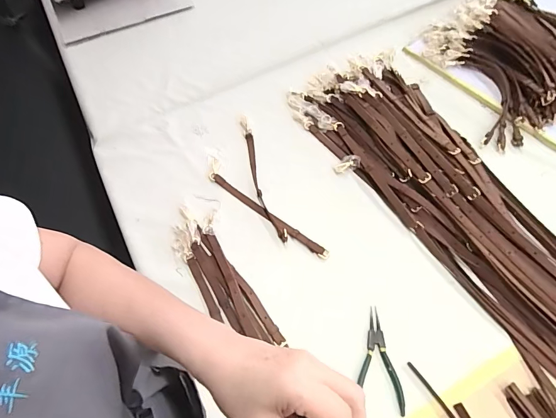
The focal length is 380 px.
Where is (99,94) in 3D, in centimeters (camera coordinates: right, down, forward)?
(-42.0, -26.8, 89.2)

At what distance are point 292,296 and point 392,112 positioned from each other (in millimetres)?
434

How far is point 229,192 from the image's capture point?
0.79 metres

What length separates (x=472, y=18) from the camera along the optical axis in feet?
2.98

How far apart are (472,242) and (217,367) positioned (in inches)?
23.47

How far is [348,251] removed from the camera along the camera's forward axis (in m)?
0.73

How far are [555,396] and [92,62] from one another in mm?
1163

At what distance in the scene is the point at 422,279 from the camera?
27.89 inches

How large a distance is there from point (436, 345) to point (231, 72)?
2.414ft

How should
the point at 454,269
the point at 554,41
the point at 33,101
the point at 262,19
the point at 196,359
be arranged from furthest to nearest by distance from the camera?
the point at 33,101
the point at 262,19
the point at 554,41
the point at 454,269
the point at 196,359

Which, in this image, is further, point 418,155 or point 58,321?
point 418,155

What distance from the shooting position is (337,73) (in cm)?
87.9

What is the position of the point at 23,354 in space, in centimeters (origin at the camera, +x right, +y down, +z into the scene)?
(-15.4, 8.8, 23.0)

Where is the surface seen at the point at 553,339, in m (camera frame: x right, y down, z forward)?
(0.464, 0.220, 0.641)

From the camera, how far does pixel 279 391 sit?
27.5 cm

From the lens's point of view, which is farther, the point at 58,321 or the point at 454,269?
the point at 454,269

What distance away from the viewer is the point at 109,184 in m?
0.81

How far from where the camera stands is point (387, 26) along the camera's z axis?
3.231 ft

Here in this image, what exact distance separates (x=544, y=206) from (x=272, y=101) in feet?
2.03

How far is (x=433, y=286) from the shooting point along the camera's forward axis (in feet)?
2.31

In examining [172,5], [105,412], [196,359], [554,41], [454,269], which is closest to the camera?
[105,412]

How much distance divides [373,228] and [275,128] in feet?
1.01
